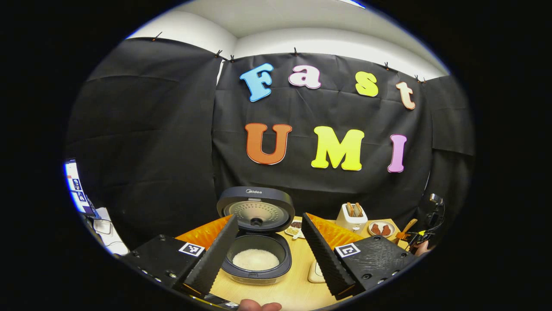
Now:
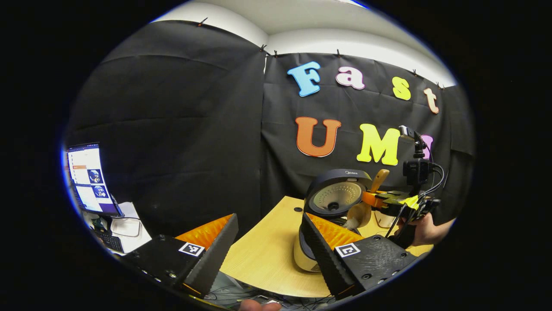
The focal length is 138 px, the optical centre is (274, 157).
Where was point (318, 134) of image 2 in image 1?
[268, 140]
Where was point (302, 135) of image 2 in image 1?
[252, 143]
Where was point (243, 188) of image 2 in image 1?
[198, 196]
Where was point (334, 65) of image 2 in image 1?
[289, 65]
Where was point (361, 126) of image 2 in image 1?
[316, 129]
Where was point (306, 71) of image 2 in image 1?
[258, 74]
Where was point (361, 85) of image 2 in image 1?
[317, 84]
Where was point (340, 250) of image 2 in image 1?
on the gripper
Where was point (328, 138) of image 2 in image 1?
[279, 144]
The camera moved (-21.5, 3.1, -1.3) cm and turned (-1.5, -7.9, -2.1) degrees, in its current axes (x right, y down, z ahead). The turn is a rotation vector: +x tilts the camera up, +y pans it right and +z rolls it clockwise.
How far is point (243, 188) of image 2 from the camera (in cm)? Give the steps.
In image 1: (198, 196)
Lens distortion: too large to triangulate
Depth ≈ 95.0 cm
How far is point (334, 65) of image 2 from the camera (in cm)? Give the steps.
In image 1: (289, 65)
Lens distortion: too large to triangulate
Depth ≈ 75.0 cm
